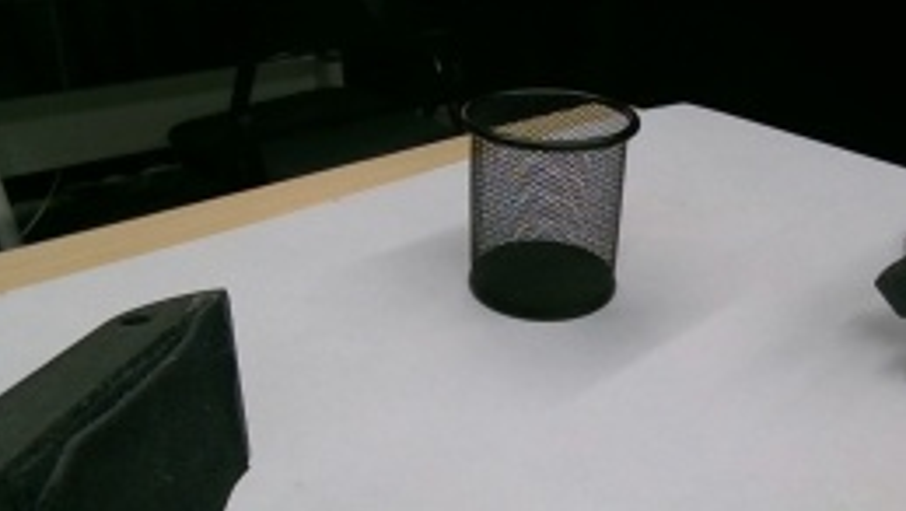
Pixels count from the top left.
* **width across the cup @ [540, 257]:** 8 cm
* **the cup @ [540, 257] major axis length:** 13 cm
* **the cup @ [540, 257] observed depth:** 38 cm
